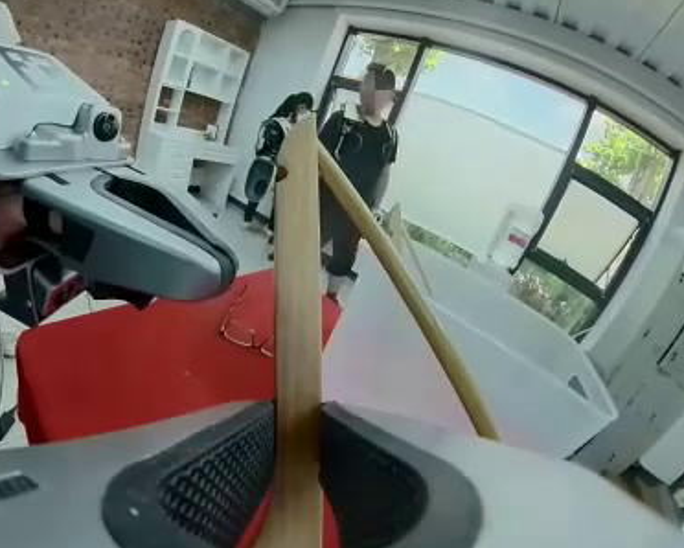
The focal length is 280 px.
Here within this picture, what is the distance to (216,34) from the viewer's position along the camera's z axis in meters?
2.534

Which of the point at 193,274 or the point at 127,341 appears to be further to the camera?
the point at 127,341

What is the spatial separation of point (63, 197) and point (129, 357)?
0.335 metres

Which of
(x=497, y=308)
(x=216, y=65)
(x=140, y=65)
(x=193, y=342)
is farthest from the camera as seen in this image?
(x=216, y=65)

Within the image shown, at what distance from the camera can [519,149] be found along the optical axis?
2.458 m

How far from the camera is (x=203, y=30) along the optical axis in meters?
2.194

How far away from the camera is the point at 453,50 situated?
241.7 centimetres

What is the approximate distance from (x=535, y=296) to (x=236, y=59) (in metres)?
4.439

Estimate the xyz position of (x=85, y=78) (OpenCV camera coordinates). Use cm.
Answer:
(-246.0, -196.1, 167.3)

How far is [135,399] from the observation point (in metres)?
0.280

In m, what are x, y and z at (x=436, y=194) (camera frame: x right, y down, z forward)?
(1.037, -0.854, 2.924)

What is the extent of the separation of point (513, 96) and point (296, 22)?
8.932ft

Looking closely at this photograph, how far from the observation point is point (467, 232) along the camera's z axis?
2.878 metres

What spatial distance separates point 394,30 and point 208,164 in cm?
291.6

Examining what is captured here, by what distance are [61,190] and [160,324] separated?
37.8 cm

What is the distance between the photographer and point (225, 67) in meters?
2.708

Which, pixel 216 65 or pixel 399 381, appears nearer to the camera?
pixel 399 381

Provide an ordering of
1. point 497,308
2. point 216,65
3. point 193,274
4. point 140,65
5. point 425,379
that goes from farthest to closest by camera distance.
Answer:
point 216,65
point 140,65
point 497,308
point 425,379
point 193,274

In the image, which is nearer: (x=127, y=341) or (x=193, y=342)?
(x=127, y=341)

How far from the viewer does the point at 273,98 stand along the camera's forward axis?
125.01 inches

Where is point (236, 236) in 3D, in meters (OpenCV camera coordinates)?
(-1.155, -0.416, 2.889)

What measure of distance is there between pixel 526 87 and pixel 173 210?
342.0 centimetres

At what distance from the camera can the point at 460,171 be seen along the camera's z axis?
2765mm
